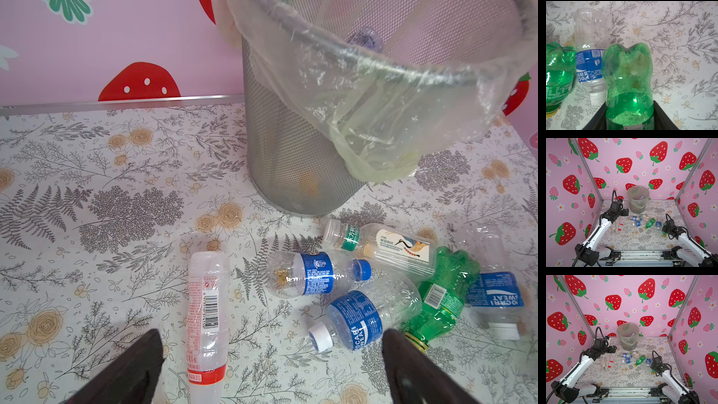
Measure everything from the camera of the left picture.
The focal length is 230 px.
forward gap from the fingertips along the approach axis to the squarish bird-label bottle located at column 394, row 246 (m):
0.22
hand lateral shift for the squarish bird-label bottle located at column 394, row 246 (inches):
7 to the right
